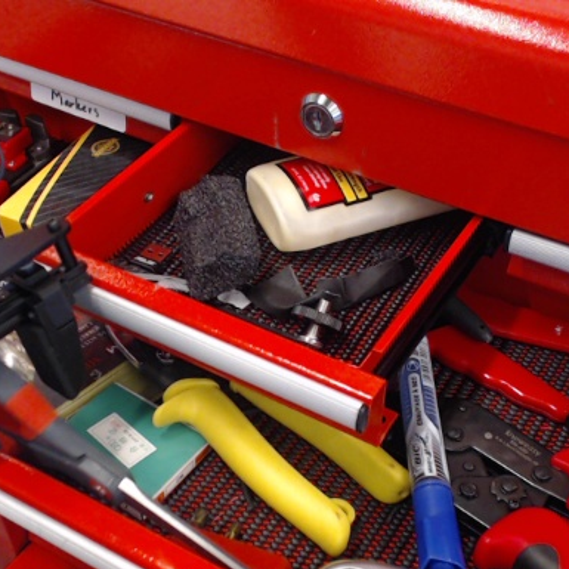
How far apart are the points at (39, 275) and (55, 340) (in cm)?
2.6
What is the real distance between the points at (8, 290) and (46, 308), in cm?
2.4
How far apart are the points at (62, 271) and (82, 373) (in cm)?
4.3
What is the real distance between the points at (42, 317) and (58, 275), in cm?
2.3
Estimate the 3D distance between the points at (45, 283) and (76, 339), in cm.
2.6
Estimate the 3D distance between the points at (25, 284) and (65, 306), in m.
0.017
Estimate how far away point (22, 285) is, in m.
0.354
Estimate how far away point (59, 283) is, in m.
0.362
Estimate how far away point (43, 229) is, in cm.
35.9
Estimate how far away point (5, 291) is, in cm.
36.3
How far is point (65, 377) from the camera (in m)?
0.368
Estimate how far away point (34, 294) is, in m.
0.350
